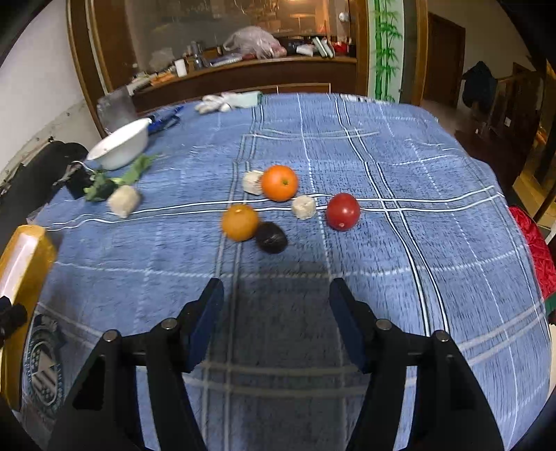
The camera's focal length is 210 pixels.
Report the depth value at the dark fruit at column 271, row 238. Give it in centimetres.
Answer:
The depth is 16.3 centimetres.
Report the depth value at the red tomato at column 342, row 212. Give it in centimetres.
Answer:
The depth is 16.5 centimetres.
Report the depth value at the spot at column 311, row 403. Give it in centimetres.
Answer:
The depth is 9.6 centimetres.
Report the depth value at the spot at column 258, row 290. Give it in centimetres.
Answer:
The depth is 15.2 centimetres.
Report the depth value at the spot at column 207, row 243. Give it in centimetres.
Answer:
The depth is 18.5 centimetres.
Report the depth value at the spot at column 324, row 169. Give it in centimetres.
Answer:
The depth is 23.9 centimetres.
